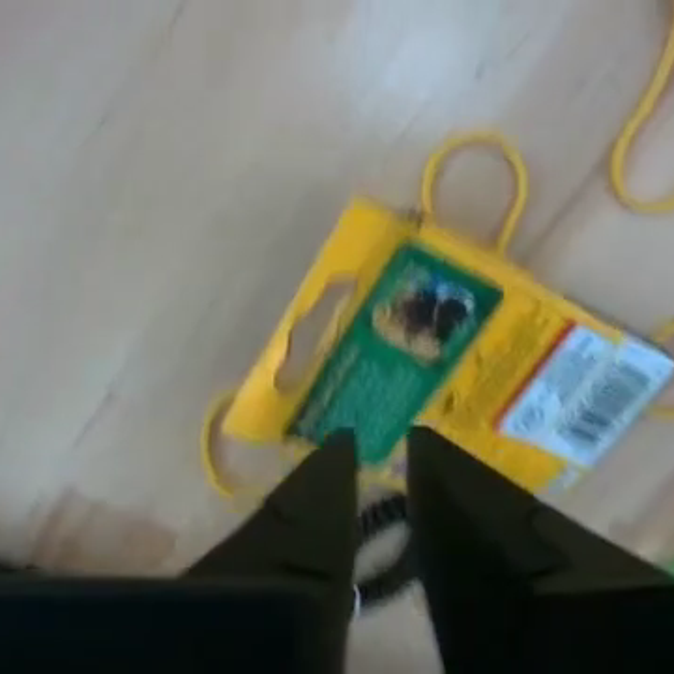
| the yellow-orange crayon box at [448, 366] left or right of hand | right |
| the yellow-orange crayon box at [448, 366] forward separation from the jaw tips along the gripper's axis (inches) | 1.8 |
